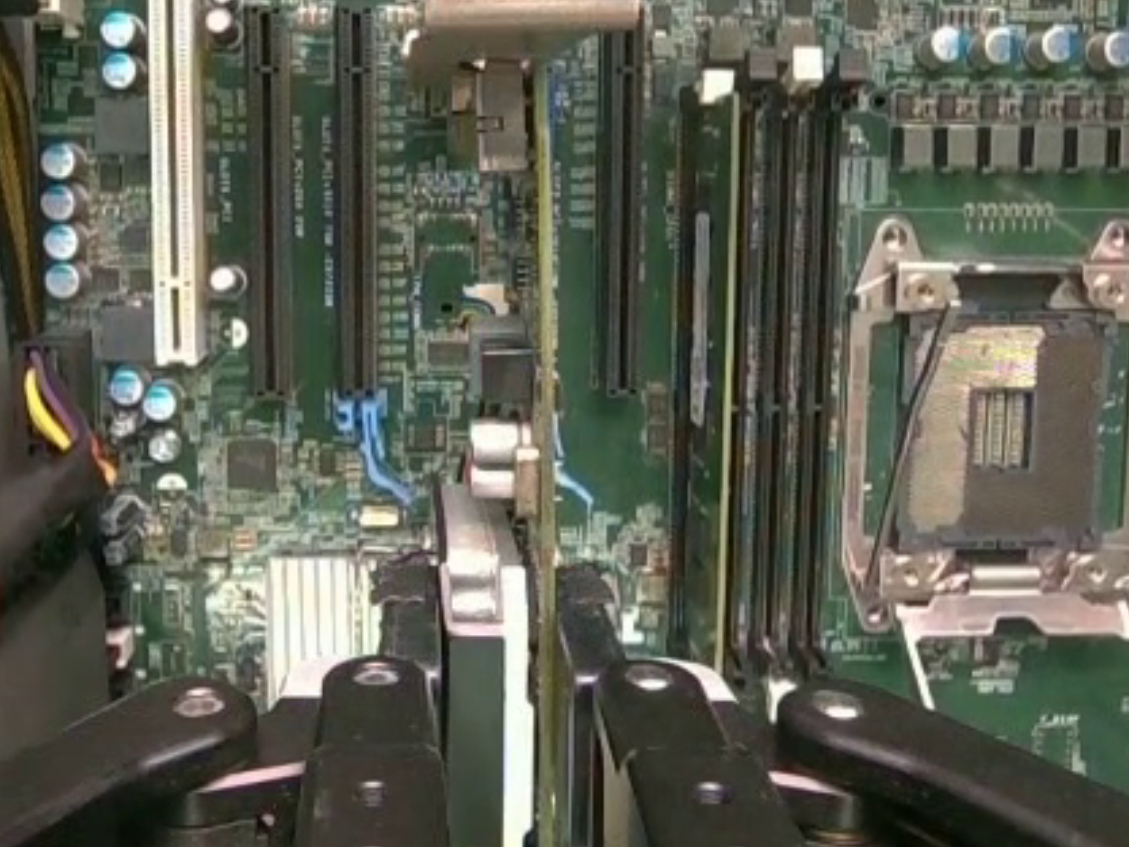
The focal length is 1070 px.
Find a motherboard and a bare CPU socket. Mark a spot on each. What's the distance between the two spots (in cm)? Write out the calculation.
Motherboard: pixel (377, 266), depth ≈ 25.3 cm
Bare CPU socket: pixel (1000, 426), depth ≈ 25.9 cm
Gap in the image plane ≈ 15.7 cm
Depth gap = 25.9 - 25.3 = 0.6 cm
Distance = sqrt(gap in the image plane^2 + depth gap^2) = sqrt(15.7^2 + 0.6^2) = 15.7 cm
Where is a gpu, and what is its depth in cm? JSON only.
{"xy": [499, 293], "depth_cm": 24.7}
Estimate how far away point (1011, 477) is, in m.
0.260
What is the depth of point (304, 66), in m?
0.249
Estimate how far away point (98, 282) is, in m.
0.252
